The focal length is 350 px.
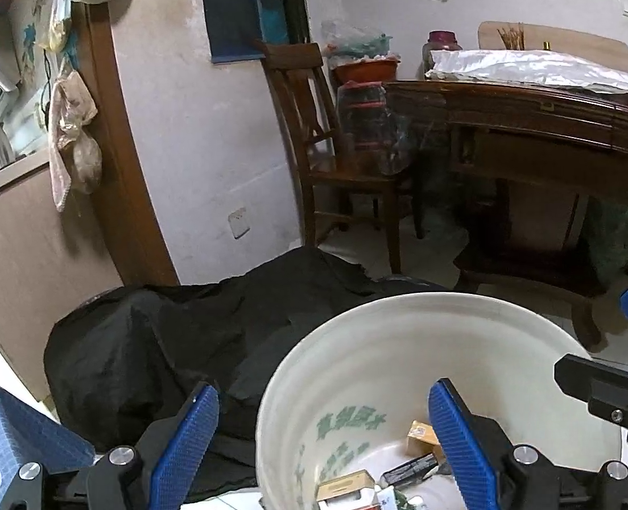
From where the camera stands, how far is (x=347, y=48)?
54.81 inches

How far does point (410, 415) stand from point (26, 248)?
1075 millimetres

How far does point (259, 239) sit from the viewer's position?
130.2cm

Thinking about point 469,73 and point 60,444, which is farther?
point 469,73

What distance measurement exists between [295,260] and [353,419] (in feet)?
2.812

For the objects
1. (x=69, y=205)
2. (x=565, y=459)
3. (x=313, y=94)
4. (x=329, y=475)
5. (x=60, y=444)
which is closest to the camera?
(x=565, y=459)

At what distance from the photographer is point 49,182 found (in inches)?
31.76

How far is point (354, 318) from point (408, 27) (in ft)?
5.523

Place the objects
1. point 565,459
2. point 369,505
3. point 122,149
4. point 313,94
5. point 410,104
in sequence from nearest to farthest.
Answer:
1. point 565,459
2. point 369,505
3. point 410,104
4. point 122,149
5. point 313,94

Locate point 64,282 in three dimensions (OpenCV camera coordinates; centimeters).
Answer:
(-79.5, 6.6, 90.3)

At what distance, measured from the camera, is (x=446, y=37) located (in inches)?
49.71

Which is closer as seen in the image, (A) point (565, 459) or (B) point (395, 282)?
(A) point (565, 459)

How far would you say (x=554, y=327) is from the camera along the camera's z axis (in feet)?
0.727

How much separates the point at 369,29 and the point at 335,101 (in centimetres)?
41.1

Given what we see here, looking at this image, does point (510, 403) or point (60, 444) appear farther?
point (60, 444)

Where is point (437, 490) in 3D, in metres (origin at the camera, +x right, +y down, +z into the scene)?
(0.139, 0.263, 0.310)

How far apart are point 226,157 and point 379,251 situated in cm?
75.9

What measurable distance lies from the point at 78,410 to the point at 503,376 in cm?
84.3

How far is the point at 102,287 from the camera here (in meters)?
1.031

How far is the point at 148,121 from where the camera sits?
819 millimetres

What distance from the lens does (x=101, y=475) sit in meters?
0.058

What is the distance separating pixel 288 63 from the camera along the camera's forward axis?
1.215 m

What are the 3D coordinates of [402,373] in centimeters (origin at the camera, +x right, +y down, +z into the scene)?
(8.6, 11.4, 31.6)
